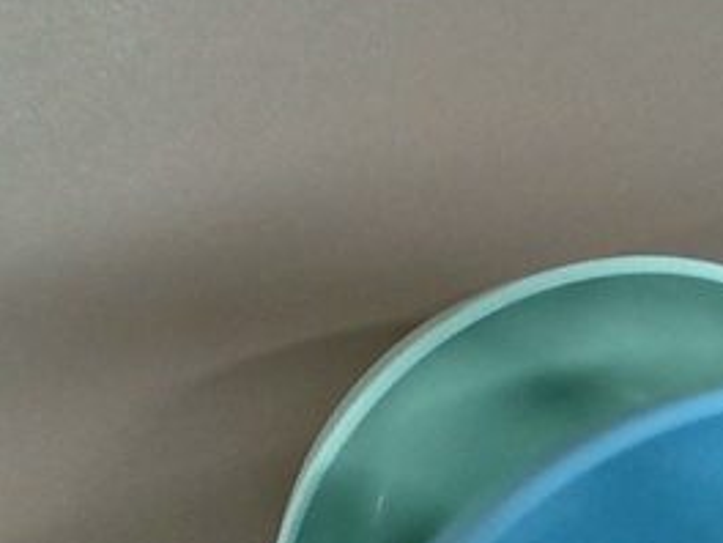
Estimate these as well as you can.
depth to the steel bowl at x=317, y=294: no steel bowl in view
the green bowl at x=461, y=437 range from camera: 0.218 meters
